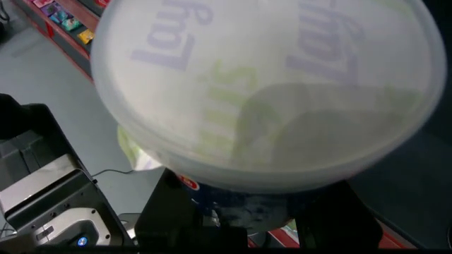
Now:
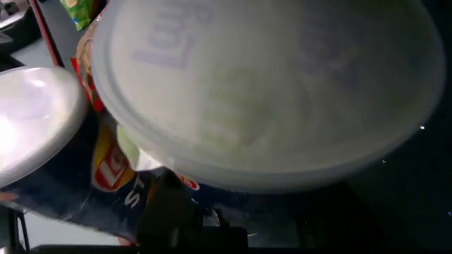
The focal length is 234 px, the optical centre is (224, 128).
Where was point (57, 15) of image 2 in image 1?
out of view
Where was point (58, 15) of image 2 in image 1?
out of view
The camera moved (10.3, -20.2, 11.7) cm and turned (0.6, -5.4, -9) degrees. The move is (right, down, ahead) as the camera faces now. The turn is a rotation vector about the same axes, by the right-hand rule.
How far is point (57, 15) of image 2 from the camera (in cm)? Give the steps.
In image 1: out of view, so can't triangulate
Depth ~ 58.4 cm
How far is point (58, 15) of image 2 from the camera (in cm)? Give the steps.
In image 1: out of view, so can't triangulate
Depth ~ 58.4 cm
